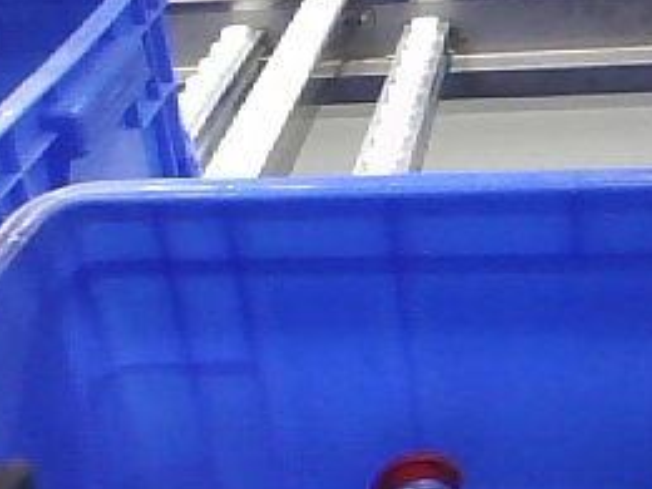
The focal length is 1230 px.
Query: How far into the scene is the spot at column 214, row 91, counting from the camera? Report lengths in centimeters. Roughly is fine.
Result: 100
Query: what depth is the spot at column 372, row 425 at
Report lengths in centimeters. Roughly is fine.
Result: 52
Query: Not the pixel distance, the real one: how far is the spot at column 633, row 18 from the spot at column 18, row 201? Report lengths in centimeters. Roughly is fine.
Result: 68
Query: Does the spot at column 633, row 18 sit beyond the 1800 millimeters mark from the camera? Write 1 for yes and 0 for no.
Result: 0
